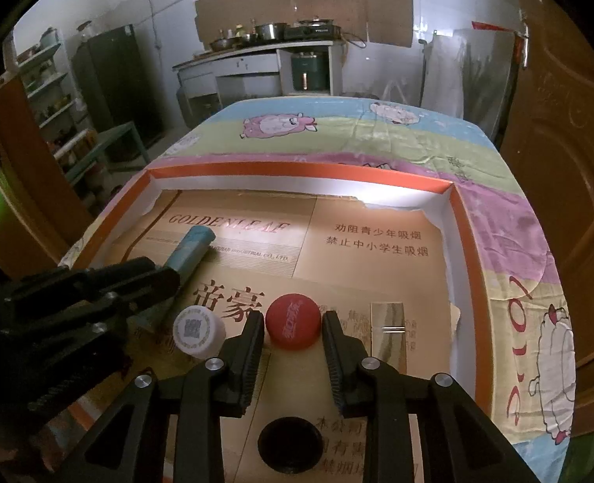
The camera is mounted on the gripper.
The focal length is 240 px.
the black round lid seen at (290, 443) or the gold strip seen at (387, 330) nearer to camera The black round lid.
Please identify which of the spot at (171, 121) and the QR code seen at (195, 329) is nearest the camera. The QR code seen at (195, 329).
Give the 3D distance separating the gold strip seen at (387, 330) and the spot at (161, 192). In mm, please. Approx. 260 millimetres.
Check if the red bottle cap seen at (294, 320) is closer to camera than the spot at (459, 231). Yep.
